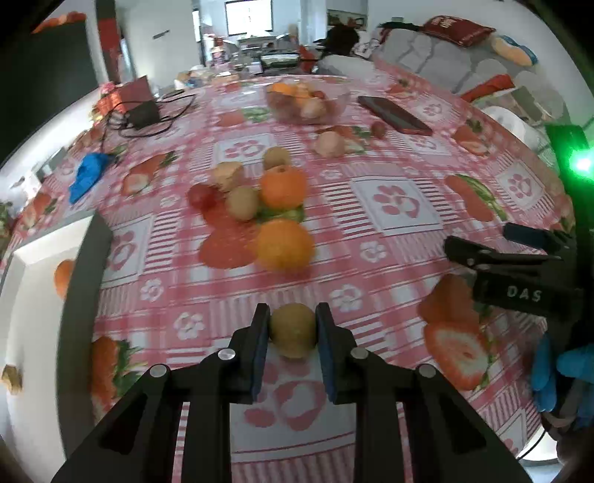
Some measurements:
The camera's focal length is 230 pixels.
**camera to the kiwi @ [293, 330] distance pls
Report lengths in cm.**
Depth: 10.2 centimeters.

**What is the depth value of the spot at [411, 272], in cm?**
Roughly 14.0 centimeters.

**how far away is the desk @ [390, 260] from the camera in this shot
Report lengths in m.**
0.146 meters.

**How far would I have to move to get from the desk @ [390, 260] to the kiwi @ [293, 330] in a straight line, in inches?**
I get 3.4 inches.

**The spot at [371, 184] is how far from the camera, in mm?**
Close to 195 millimeters.

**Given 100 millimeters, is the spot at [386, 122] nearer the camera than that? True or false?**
False

